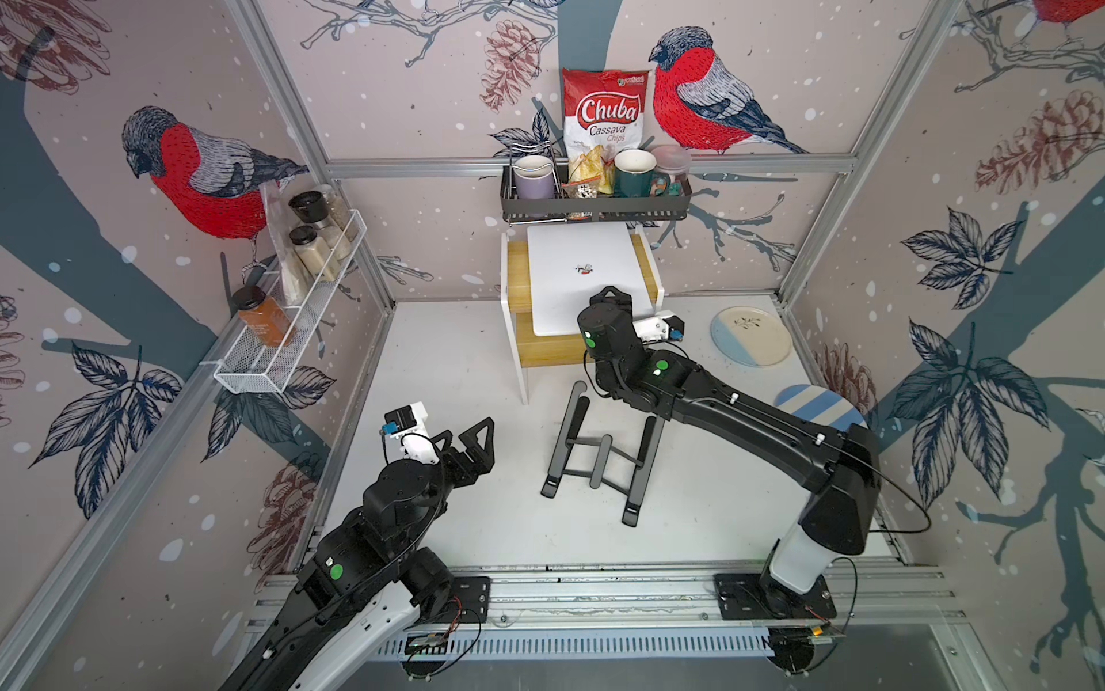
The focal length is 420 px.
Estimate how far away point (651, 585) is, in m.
0.769
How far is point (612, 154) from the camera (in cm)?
85.9
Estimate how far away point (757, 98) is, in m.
0.875
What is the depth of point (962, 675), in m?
0.681
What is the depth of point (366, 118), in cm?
89.4
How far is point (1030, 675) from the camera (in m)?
0.625
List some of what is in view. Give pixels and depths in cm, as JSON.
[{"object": "dark green mug", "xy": [634, 171], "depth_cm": 81.2}, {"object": "white wire spice rack", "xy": [274, 344], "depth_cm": 66.5}, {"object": "grey folding laptop stand", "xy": [595, 459], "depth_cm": 86.3}, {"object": "pink glass cup", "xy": [674, 160], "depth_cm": 86.1}, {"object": "black lid spice jar", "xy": [312, 207], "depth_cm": 79.1}, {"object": "red Chuba chips bag", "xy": [607, 109], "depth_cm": 79.7}]
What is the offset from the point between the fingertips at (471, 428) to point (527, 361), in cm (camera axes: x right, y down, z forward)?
7.3, -9.5, 20.4
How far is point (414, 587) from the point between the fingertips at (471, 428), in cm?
24.7
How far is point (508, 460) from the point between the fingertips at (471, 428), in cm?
25.6
